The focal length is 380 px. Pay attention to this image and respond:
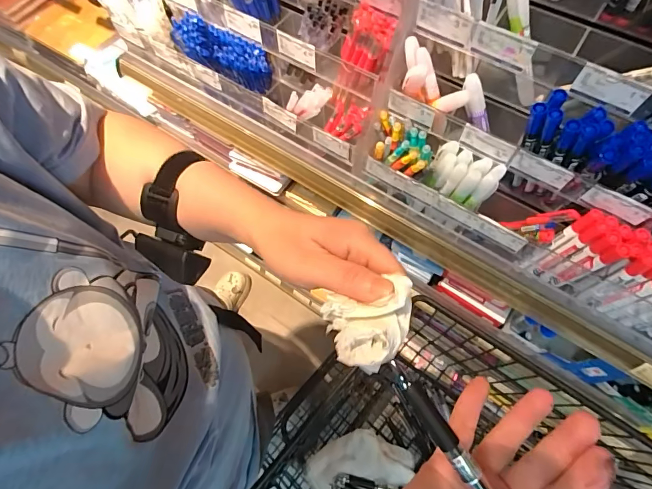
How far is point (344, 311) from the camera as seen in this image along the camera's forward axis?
0.233 meters

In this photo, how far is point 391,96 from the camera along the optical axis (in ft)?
1.661

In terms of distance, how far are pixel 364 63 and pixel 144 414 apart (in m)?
0.467

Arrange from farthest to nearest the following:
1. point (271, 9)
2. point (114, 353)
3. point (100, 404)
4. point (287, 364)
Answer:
point (287, 364), point (271, 9), point (114, 353), point (100, 404)

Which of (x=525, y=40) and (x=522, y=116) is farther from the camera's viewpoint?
(x=522, y=116)

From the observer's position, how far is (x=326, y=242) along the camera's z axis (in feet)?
0.821

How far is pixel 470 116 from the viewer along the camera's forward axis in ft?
1.585

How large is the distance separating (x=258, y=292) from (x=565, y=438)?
4.511 ft

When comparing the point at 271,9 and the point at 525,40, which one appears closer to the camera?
the point at 525,40

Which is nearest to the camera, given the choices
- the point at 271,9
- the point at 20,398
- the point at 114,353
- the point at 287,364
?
the point at 20,398

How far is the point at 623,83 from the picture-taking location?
38.1 centimetres

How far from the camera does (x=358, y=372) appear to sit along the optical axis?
0.668 m

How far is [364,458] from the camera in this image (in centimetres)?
53.4

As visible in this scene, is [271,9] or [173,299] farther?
[271,9]

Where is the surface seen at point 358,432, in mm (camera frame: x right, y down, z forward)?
(47, 271, 552)

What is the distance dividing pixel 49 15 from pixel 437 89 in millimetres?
1234

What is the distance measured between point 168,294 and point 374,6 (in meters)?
0.424

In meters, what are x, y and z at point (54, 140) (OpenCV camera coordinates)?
(-0.203, -0.078, 0.287)

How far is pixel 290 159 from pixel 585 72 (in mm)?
447

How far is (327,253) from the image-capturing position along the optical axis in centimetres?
24.8

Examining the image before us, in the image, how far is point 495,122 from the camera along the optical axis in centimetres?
48.5

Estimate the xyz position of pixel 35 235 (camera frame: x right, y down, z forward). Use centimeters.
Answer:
(-18.7, -0.6, 24.7)

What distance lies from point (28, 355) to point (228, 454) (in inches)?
10.46
